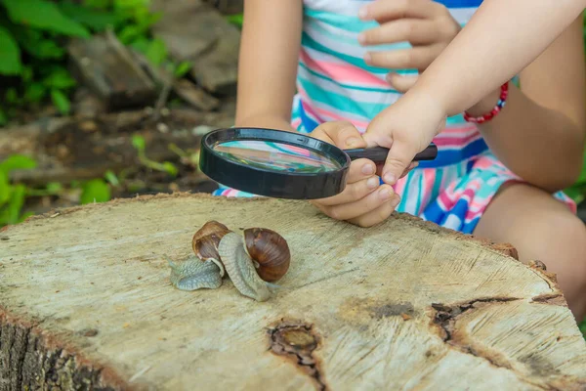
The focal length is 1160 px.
Could you figure out which of the beaded bracelet seen at column 493, row 110 and the magnifying glass lens seen at column 275, row 156 is farther away?
the beaded bracelet
how long the magnifying glass lens seen at column 275, row 156 in real life
78 mm
Tell me how far into the scene the magnifying glass seen at column 283, row 161 sits, measured from the camera.
692 mm
How far off is the snail shell seen at column 268, row 252 from whoever took this picture?
673 mm
